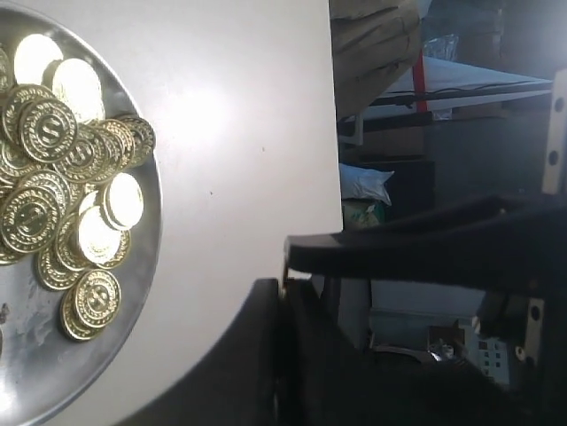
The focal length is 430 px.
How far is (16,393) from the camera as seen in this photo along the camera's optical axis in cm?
22.2

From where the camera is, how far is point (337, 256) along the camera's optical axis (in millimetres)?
127

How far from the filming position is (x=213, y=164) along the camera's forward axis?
41.2 centimetres

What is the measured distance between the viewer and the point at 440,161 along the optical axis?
3.389 metres

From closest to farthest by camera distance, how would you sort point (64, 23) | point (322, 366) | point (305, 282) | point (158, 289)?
point (322, 366) → point (305, 282) → point (64, 23) → point (158, 289)

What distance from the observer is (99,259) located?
27.0cm

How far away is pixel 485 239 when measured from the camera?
11.8 cm

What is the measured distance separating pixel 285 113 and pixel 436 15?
3150 mm

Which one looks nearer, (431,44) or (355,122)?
(355,122)

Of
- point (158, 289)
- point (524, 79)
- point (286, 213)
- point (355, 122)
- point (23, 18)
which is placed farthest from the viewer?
point (524, 79)

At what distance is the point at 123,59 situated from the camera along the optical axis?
0.301 m

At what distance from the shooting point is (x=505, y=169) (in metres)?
3.201

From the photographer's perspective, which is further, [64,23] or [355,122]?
[355,122]

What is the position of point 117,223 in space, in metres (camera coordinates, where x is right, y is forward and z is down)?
(-0.106, 0.282, 0.019)

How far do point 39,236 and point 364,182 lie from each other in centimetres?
355.2

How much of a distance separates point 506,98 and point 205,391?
2011 millimetres

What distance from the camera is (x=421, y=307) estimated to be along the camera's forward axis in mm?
4424

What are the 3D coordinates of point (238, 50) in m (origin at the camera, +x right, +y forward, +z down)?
(-0.046, 0.470, -0.153)

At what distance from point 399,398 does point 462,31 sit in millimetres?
3642

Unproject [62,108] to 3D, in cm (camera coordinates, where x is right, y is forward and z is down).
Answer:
(-11.9, 23.8, -4.6)

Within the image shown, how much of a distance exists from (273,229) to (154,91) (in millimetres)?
264

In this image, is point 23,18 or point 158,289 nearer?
point 23,18

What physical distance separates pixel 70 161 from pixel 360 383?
228mm
